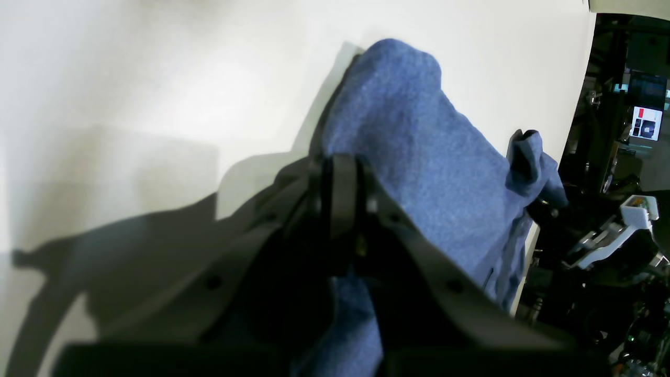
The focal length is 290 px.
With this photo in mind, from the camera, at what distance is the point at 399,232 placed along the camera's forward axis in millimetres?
82

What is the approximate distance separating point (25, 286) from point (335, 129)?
113 mm

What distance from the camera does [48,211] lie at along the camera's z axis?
79 millimetres

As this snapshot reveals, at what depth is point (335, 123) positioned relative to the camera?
125mm

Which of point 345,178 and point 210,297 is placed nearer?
point 210,297

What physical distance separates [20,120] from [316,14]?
0.103 m

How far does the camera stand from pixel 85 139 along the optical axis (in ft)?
0.265

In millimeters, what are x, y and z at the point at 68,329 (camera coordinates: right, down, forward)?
(-88, 45, 90)

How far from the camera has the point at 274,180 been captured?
0.412 ft

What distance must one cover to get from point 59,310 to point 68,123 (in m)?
0.058

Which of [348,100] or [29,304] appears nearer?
[29,304]

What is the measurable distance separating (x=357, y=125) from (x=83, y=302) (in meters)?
0.118

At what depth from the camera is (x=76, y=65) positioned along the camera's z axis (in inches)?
2.96

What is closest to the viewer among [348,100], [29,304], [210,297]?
[210,297]

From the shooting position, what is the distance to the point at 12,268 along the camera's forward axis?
0.077 metres

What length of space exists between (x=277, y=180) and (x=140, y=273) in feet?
0.199

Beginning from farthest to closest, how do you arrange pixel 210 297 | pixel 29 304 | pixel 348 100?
pixel 348 100, pixel 29 304, pixel 210 297

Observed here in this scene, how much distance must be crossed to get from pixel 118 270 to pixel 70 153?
0.041 meters

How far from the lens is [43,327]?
8.6 centimetres

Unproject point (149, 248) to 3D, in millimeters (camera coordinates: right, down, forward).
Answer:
(-68, 20, 100)

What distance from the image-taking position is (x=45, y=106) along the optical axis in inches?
2.89

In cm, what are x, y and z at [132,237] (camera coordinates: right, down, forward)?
(-7.0, 1.6, 9.5)

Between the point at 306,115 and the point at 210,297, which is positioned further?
the point at 306,115
